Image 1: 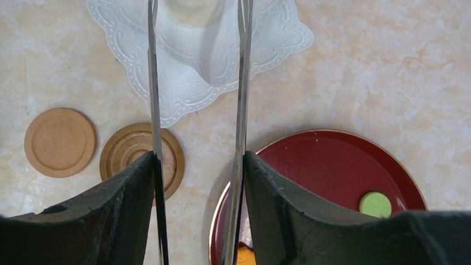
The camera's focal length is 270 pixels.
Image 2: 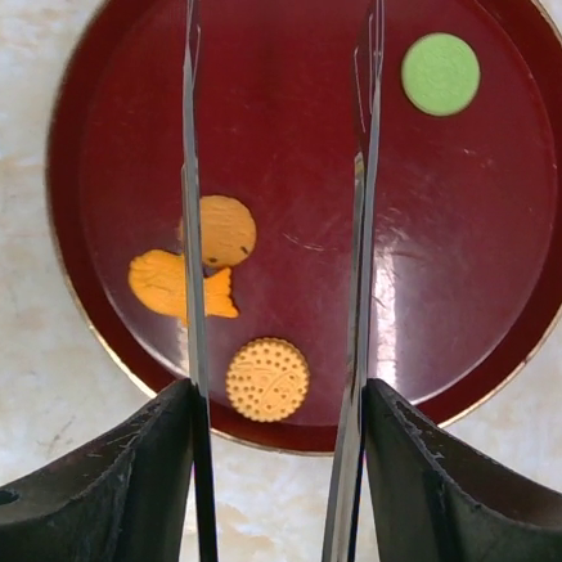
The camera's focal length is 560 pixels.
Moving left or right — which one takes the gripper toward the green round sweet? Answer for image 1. right
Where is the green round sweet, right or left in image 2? right
